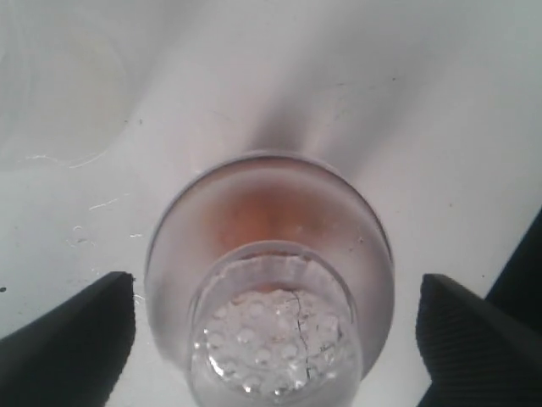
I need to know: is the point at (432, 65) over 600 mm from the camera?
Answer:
nope
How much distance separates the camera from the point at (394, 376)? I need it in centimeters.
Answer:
approximately 30.7 cm
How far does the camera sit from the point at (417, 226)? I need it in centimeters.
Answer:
approximately 29.6 cm
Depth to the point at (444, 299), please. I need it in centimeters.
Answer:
approximately 10.3 cm
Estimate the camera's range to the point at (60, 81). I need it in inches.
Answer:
approximately 11.5 in
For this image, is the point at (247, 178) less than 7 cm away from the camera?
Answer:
nope
